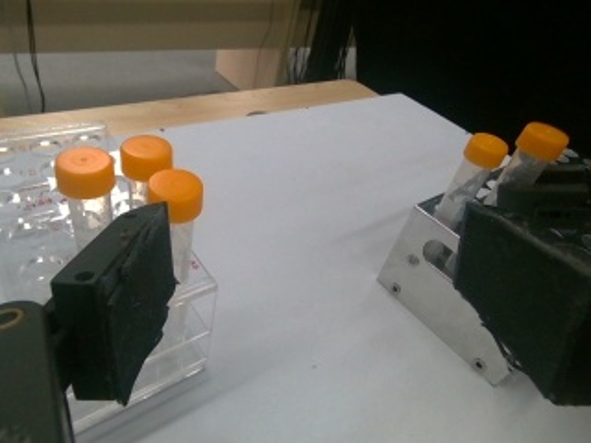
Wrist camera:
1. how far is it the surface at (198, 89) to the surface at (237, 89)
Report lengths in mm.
They're about 203 millimeters apart.
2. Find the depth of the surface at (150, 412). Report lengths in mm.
Depth: 198 millimeters.
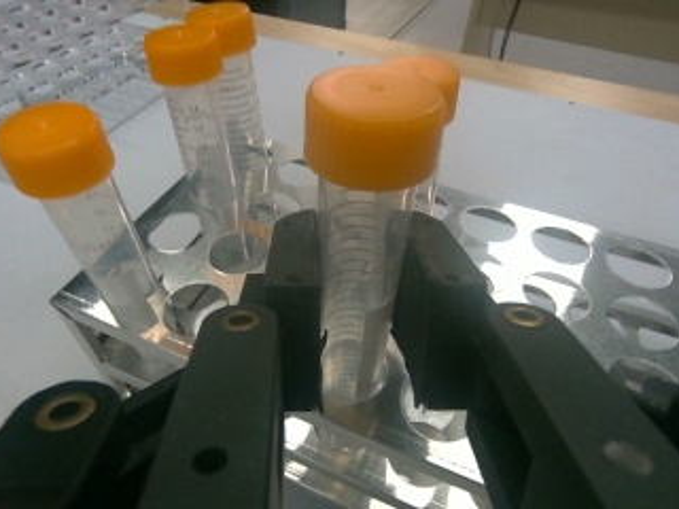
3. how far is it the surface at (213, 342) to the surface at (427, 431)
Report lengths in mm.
They're about 51 millimeters apart.
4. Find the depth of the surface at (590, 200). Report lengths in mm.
Depth: 287 millimeters.
